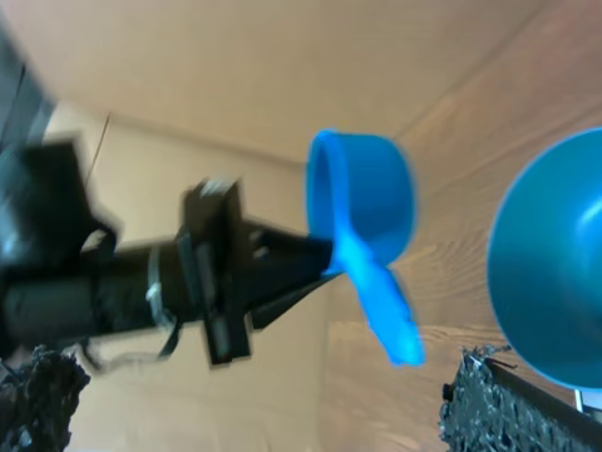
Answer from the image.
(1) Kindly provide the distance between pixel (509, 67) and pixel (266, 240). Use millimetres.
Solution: Approx. 458 mm.
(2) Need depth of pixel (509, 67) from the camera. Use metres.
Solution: Approx. 0.545 m.
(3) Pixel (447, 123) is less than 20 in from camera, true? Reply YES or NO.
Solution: NO.
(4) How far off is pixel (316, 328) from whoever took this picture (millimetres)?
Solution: Approx. 988 mm.
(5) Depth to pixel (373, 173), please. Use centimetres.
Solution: Approx. 21.4 cm.
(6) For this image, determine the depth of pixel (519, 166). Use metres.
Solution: Approx. 0.492 m.
